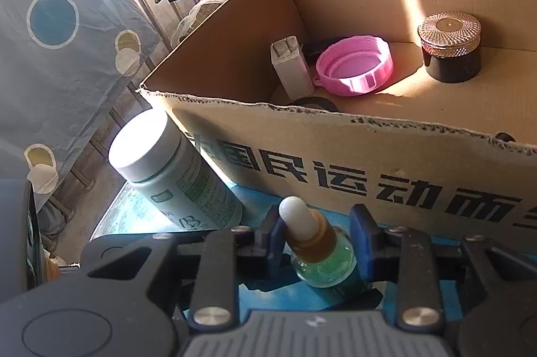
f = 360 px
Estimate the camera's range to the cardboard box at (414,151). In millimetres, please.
156 millimetres

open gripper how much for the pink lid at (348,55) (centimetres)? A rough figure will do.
8 centimetres

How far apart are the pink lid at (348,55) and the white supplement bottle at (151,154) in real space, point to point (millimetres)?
241 millimetres

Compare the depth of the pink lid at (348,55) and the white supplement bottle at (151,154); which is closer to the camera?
the white supplement bottle

